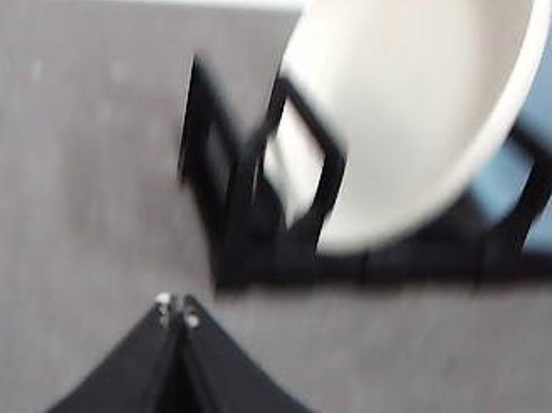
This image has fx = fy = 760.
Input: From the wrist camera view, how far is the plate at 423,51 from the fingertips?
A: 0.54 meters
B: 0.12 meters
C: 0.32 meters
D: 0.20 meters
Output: C
